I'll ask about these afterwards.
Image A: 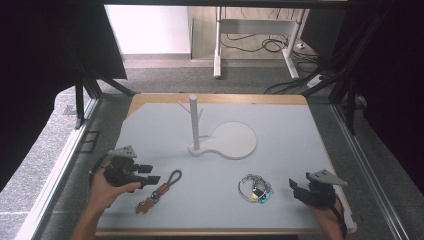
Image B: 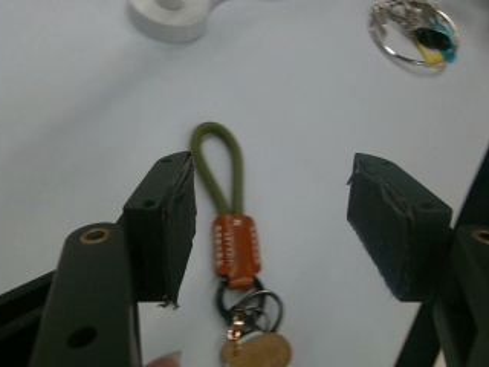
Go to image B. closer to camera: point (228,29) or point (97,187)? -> point (97,187)
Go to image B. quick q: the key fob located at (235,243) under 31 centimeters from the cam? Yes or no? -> yes
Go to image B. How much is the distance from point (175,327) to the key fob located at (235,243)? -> ~5.2 centimeters
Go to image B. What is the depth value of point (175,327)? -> ~16.7 centimeters
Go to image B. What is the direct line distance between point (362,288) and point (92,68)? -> ~22.2 centimeters
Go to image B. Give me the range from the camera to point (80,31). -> ~22.4 centimeters
